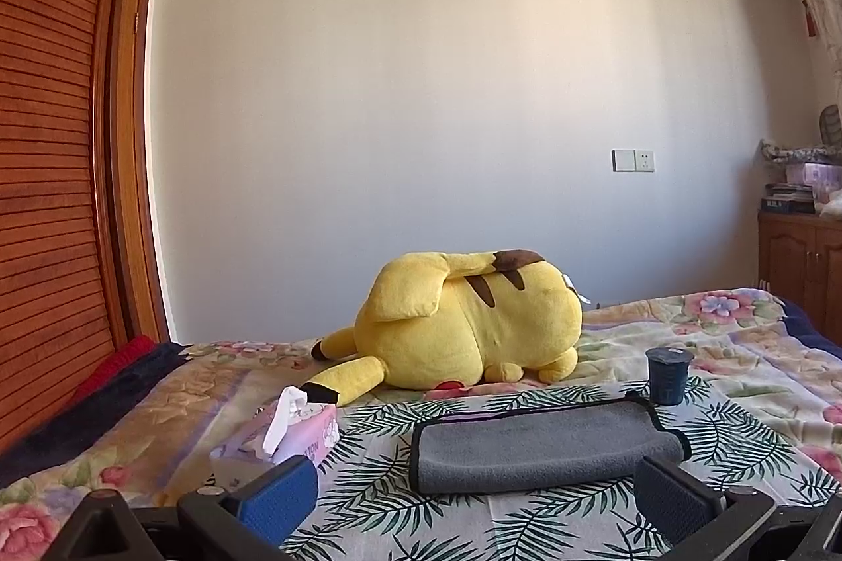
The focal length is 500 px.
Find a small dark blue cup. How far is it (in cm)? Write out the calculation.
Location: (668, 376)
Edge pixels: (669, 347), (669, 406)
Span in pixels = 406 - 347 = 59 px
True span ~ 8.1 cm
Depth = focal length * true span / span in pixels = 500 * 8.1 / 59 = 68.6 cm
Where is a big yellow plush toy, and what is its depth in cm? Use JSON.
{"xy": [468, 325], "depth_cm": 80.0}
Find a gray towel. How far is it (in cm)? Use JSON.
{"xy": [545, 447], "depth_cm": 53.8}
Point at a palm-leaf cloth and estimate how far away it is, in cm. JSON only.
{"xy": [449, 523], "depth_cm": 42.6}
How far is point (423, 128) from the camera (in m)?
1.65
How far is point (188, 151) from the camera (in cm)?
158.6
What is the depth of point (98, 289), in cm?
74.1
